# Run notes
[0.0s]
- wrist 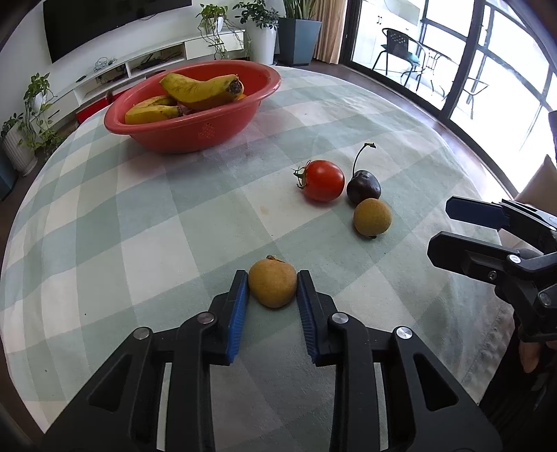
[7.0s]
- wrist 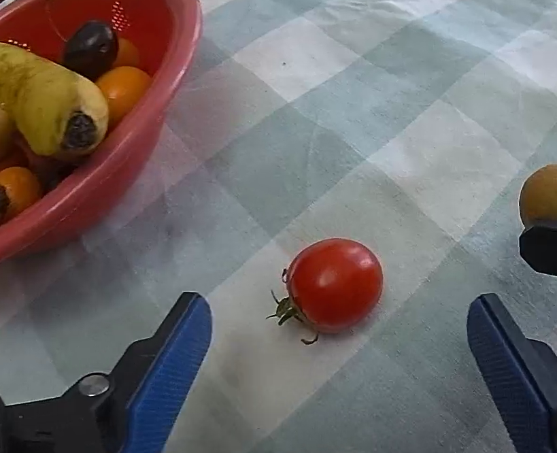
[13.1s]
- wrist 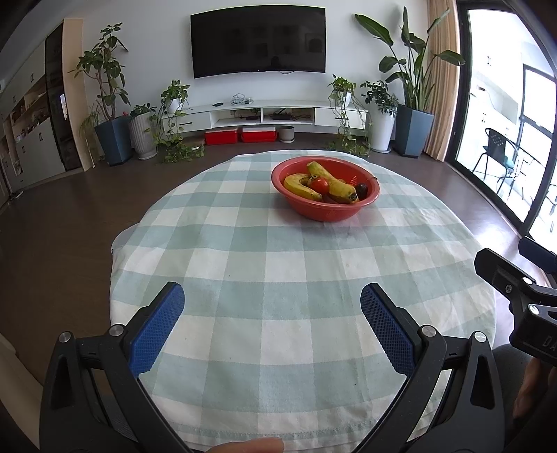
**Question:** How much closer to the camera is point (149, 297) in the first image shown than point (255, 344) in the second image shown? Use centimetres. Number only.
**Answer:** 3.4

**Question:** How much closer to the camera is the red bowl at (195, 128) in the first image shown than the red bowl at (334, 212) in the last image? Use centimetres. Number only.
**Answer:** 18.4

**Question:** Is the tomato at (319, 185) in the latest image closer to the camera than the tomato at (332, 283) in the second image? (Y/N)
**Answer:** N

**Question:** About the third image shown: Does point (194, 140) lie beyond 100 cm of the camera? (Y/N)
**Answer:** Y

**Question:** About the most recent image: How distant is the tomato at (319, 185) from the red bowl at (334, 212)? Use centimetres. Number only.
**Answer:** 5.4

